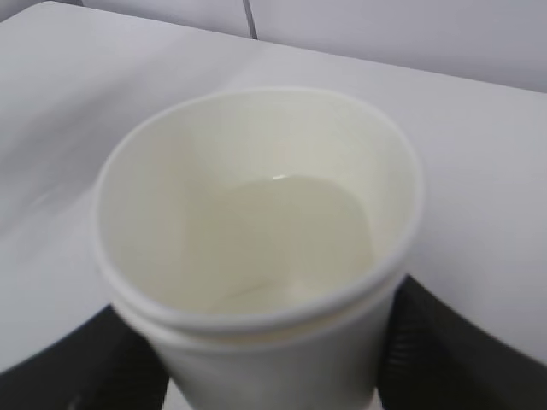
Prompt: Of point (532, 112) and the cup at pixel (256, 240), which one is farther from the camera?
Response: point (532, 112)

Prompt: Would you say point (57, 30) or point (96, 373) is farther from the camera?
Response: point (57, 30)

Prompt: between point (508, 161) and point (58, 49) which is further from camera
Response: point (58, 49)

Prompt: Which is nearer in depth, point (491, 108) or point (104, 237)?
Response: point (104, 237)

